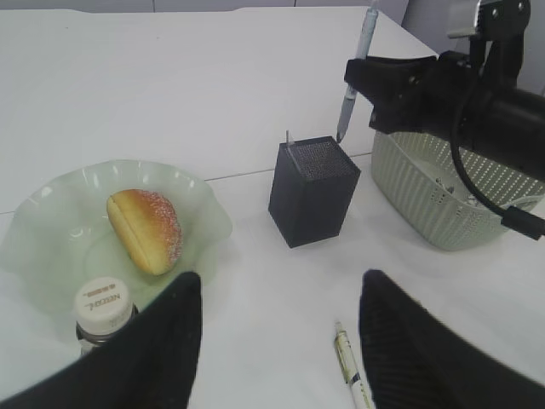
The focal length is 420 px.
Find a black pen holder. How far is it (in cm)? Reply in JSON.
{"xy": [317, 176], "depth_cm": 44.7}
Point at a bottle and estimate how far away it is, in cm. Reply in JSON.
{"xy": [105, 308], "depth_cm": 24.7}
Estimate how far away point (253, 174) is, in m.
0.607
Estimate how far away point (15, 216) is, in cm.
42.5
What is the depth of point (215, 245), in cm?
44.3
